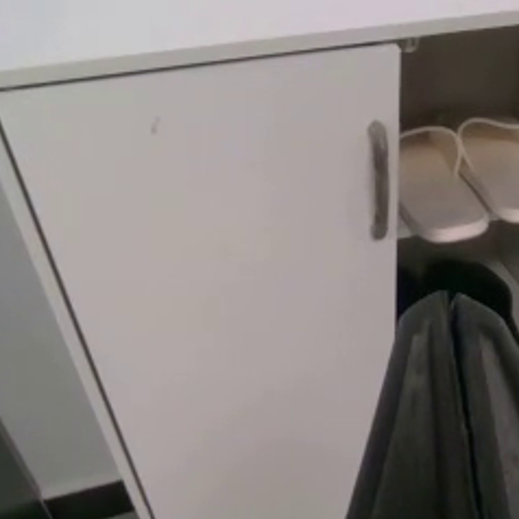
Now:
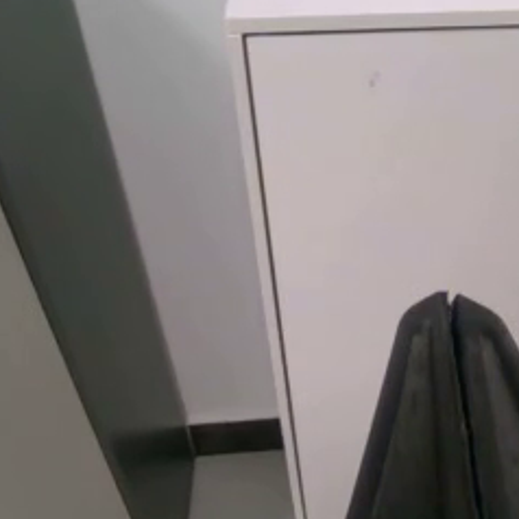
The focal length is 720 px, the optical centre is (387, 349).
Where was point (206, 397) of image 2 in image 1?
[53, 468]
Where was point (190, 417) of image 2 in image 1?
[44, 491]
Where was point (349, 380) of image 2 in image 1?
[197, 441]
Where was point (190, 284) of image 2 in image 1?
[14, 352]
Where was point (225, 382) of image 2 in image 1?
[77, 448]
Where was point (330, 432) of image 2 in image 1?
[187, 497]
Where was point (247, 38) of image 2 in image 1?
out of view
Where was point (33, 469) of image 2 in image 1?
out of view
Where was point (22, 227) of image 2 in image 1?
out of view
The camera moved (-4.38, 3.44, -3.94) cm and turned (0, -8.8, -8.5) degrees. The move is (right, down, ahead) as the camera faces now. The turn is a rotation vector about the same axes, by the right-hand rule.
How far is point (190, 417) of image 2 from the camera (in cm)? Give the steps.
Match in image 1: (44, 491)
Lens distortion: small
With the camera's turn undone = (44, 491) rotated by (0, 8.8, 8.5) degrees = (155, 441)
Disparity in x = 155 - 190 = -35 px
Pixels from centre = 155 - 387 = -232 px
Depth = (focal length · move right - pixels from centre · move ahead) / disparity = (720 · (-4.38) - (-232) · (-3.94)) / (-35) = (-3153.6 - 914.08) / (-35) = -4067.68 / (-35) = 116.2 cm
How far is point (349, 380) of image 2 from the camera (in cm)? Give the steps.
Match in image 1: (197, 441)
Lens distortion: small
With the camera's turn undone = (197, 441) rotated by (0, 8.8, 8.5) degrees = (300, 418)
Disparity in x = 300 - 349 = -49 px
Pixels from centre = 300 - 387 = -87 px
Depth = (focal length · move right - pixels from centre · move ahead) / disparity = (720 · (-4.38) - (-87) · (-3.94)) / (-49) = (-3153.6 - 342.78) / (-49) = -3496.38 / (-49) = 71.4 cm
